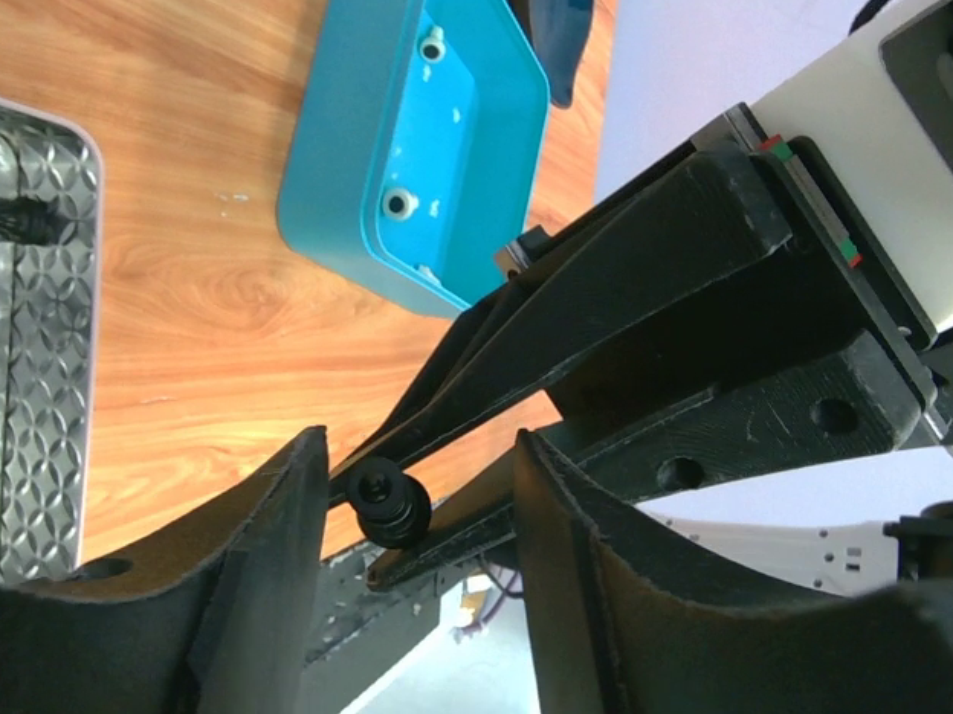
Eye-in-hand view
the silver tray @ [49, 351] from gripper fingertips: 14.0 cm.
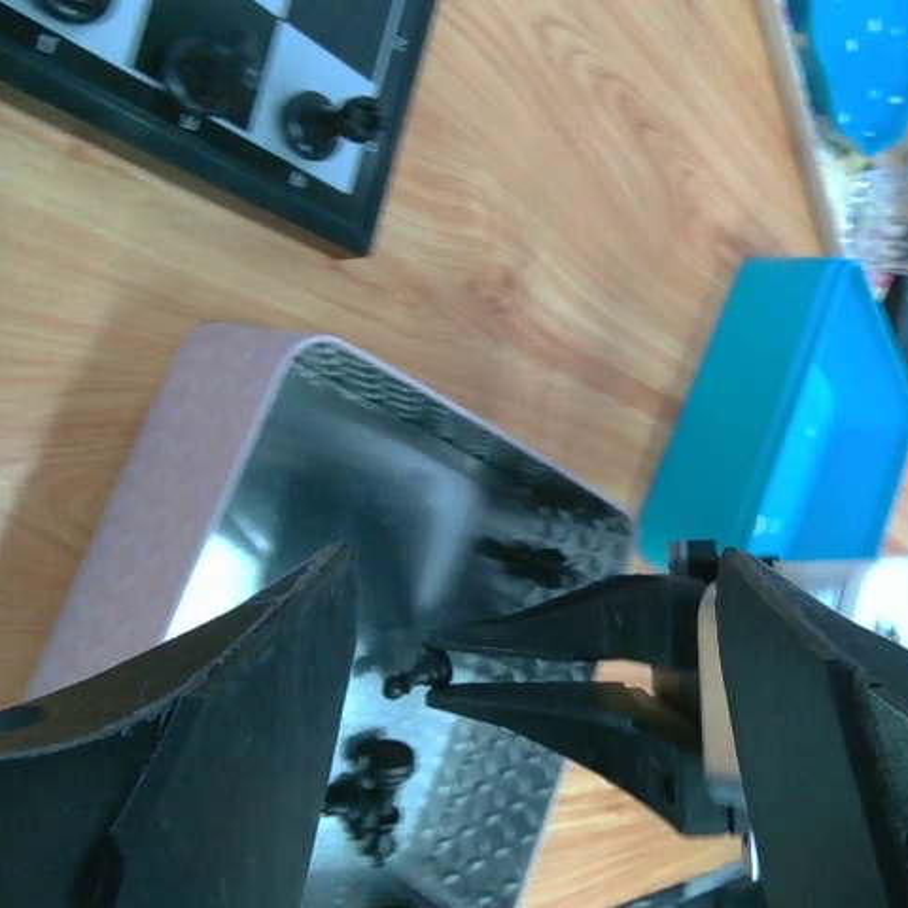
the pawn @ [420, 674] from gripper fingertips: 14.9 cm.
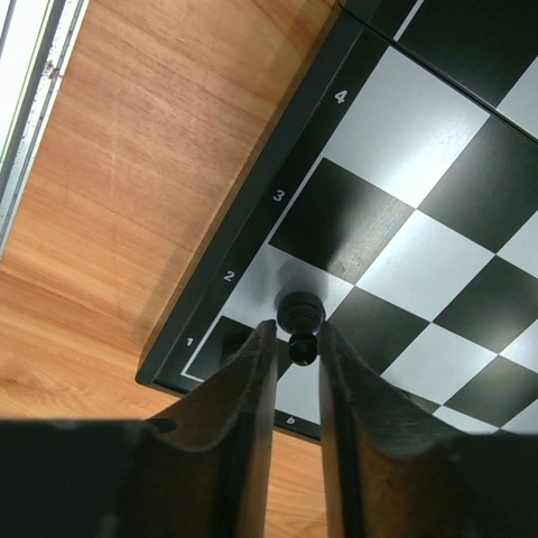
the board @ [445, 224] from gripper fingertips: 5.4 cm.
